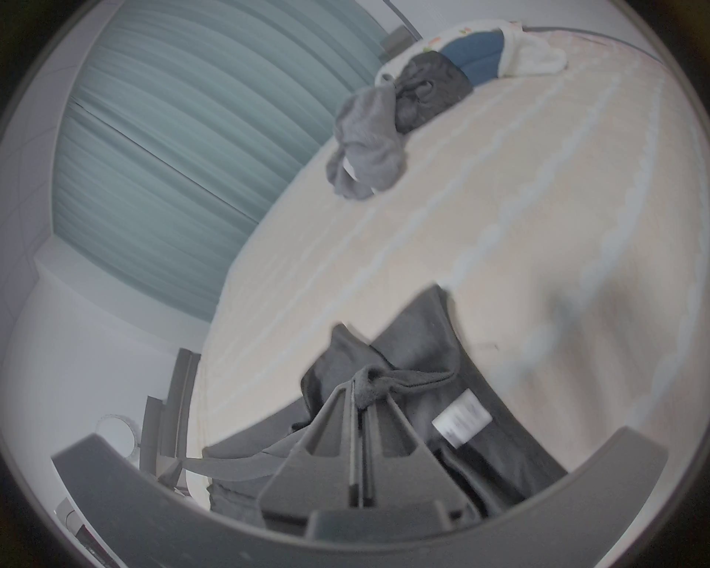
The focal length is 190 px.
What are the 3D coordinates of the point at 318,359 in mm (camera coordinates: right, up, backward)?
(-38, -78, -191)

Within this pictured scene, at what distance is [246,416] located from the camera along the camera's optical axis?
266 mm

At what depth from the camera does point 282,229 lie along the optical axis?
57.7 cm

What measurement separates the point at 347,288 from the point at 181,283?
7.566 feet

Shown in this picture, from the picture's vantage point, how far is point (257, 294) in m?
0.465

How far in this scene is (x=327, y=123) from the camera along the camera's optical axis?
41.51 inches

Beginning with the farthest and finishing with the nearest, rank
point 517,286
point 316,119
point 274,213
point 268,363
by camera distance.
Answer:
point 316,119
point 274,213
point 268,363
point 517,286

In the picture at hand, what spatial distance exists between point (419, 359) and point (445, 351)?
1.9cm

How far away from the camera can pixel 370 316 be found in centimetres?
18.1

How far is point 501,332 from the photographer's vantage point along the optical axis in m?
0.100

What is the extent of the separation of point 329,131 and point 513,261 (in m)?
1.457

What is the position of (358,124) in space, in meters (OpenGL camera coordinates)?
(0.007, 0.237, -0.233)

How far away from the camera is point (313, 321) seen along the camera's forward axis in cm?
24.2

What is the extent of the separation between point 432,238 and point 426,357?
0.348ft

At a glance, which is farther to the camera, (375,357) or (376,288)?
(376,288)

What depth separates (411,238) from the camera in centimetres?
18.5

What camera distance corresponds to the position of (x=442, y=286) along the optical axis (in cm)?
14.3

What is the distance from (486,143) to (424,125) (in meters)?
0.169

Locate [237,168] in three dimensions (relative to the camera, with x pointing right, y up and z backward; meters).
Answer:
(-0.846, 0.831, -1.120)

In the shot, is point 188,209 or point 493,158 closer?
point 493,158

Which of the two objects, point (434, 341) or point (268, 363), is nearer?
point (434, 341)

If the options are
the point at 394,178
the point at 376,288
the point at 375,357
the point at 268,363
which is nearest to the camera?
the point at 375,357

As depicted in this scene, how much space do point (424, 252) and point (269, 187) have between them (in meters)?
1.492
